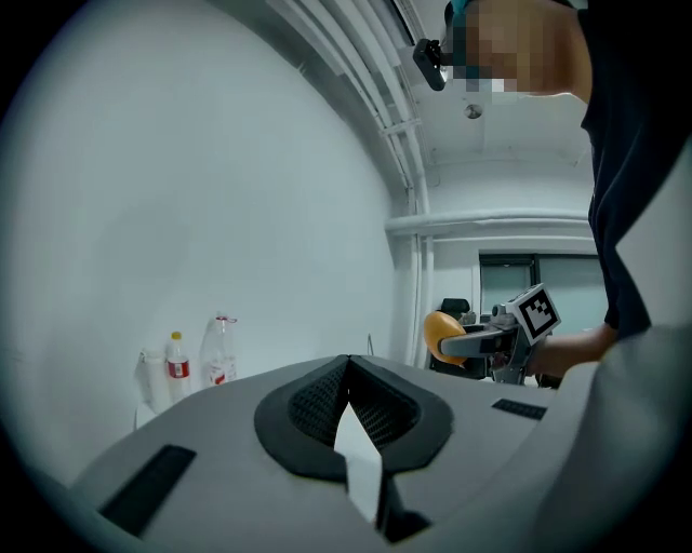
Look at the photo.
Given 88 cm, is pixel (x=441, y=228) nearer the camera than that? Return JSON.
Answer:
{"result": false}
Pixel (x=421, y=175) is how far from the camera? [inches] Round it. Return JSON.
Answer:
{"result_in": 74}
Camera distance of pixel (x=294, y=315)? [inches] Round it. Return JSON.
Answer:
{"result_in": 32}
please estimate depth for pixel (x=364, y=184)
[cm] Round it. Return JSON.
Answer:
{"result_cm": 157}
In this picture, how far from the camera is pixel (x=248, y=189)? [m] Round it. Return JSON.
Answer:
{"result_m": 0.58}
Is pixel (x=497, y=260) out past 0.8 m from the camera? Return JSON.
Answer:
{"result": true}
